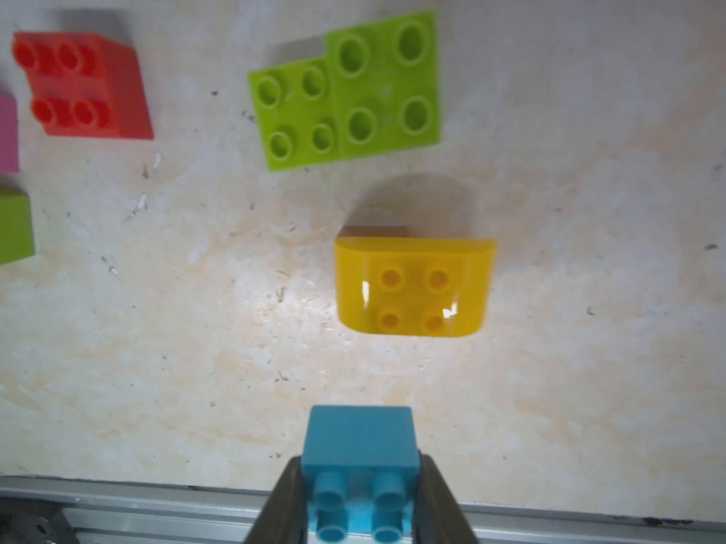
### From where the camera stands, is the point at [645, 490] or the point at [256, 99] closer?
the point at [256, 99]

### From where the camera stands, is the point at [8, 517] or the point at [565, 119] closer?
the point at [565, 119]

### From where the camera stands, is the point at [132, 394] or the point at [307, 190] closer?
the point at [307, 190]

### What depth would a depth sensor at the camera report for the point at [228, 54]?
13 cm

